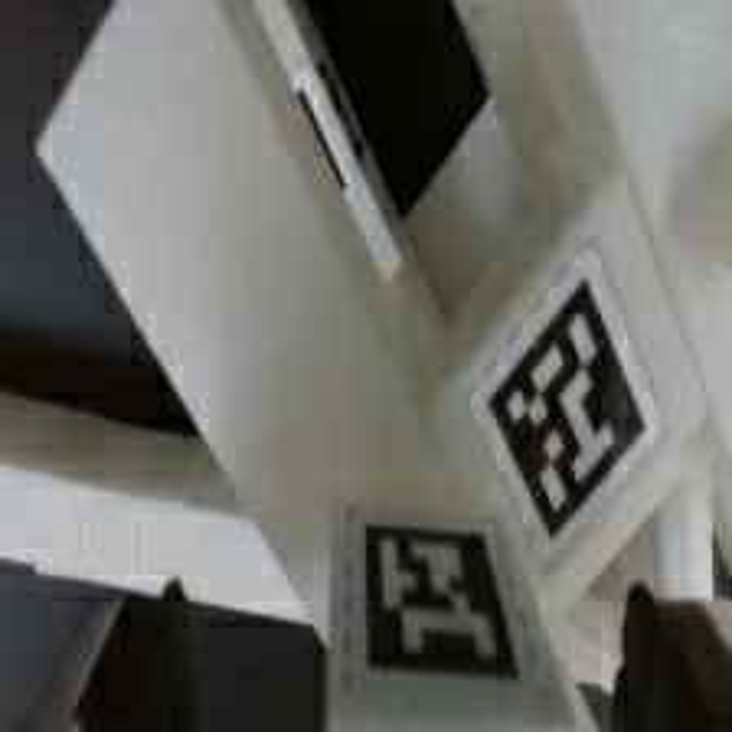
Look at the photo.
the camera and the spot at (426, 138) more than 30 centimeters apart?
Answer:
no
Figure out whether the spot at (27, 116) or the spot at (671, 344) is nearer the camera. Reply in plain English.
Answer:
Should be the spot at (671, 344).
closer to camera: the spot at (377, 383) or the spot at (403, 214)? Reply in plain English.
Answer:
The spot at (377, 383) is nearer the lens.
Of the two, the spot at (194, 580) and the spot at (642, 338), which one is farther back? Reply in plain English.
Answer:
That's the spot at (194, 580).
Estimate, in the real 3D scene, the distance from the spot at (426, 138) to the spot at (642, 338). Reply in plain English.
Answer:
It's about 10.4 centimeters.
